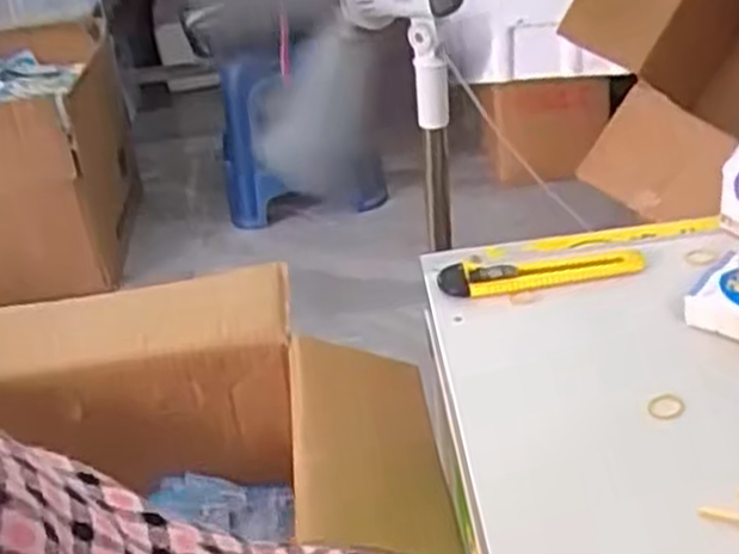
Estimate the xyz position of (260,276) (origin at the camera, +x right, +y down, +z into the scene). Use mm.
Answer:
(-104, -1, 906)

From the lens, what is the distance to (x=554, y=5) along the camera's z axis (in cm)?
169.9

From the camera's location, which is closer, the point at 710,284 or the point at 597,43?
the point at 710,284

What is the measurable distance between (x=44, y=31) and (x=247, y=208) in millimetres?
542

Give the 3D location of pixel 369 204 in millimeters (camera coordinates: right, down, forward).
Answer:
(0, -162, 2116)

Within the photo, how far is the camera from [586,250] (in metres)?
0.696

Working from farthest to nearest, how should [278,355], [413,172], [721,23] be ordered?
1. [413,172]
2. [721,23]
3. [278,355]

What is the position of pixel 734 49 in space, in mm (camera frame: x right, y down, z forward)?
(505, -314, 1287)

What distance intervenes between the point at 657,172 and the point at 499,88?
929 millimetres

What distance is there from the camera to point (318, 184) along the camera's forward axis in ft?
7.172

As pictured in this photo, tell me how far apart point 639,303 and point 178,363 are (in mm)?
431

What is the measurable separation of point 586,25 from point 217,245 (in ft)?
4.033

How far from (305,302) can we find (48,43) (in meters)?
0.694

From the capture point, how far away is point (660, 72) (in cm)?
134.3

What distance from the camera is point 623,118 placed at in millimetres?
1090

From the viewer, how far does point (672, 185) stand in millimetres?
1020

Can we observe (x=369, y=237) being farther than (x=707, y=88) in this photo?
Yes

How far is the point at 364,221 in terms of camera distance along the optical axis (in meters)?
2.020

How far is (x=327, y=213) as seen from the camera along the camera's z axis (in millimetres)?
2111

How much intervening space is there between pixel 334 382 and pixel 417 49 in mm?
323

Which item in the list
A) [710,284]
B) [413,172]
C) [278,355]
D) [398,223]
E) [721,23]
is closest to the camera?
[710,284]

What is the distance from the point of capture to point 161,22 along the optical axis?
8.202 ft

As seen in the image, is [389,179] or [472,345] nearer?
[472,345]
